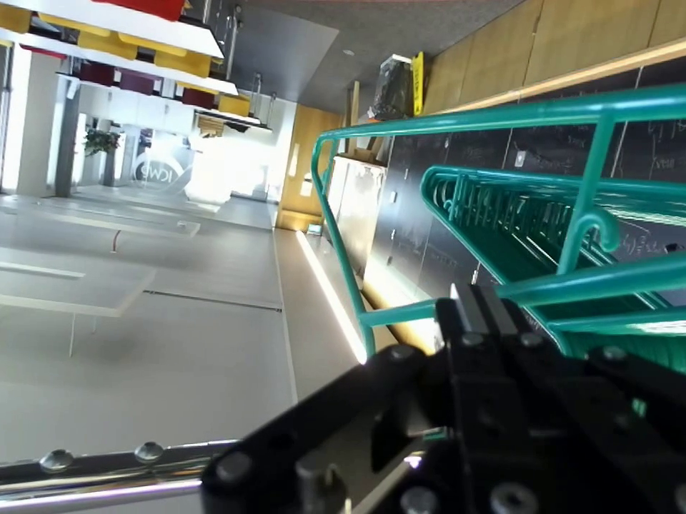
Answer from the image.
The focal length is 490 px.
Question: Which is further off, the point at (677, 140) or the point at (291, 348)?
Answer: point at (291, 348)

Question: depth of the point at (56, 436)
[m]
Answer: 2.43

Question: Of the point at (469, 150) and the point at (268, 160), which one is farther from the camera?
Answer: point at (268, 160)

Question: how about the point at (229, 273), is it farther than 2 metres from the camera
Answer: yes

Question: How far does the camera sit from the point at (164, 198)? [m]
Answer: 7.67

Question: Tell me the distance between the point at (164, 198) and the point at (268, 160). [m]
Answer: 1.67

